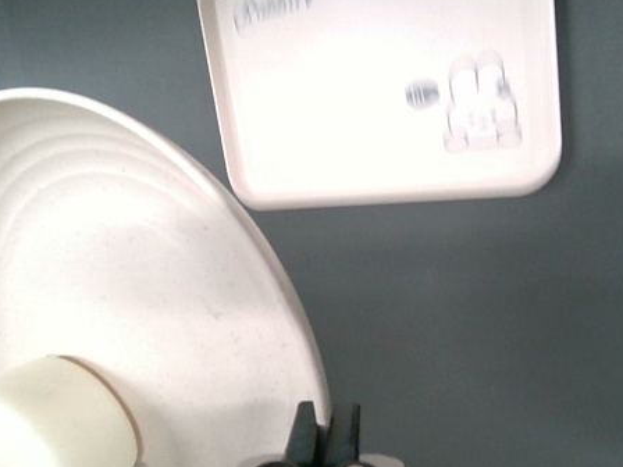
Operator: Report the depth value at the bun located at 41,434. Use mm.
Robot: approximately 178mm
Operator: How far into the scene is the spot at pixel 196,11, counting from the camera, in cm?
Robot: approximately 51cm
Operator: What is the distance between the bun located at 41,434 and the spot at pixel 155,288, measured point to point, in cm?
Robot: approximately 6cm
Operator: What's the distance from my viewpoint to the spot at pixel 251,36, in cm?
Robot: approximately 48cm
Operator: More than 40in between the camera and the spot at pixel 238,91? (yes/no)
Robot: no
